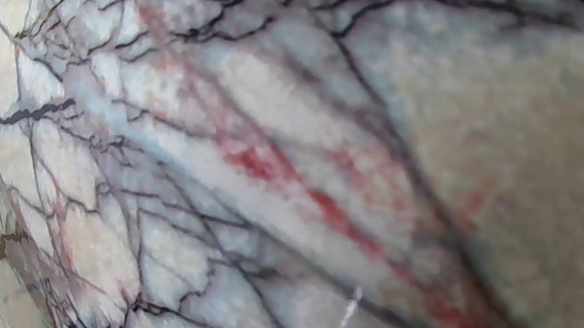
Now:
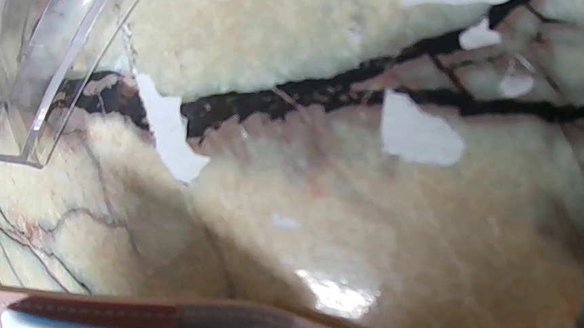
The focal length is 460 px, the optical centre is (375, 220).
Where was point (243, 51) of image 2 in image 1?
out of view
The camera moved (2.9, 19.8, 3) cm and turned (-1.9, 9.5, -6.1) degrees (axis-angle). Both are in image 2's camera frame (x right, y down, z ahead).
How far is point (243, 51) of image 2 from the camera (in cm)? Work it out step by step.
In image 1: out of view, so can't triangulate
Depth ≈ 8.3 cm
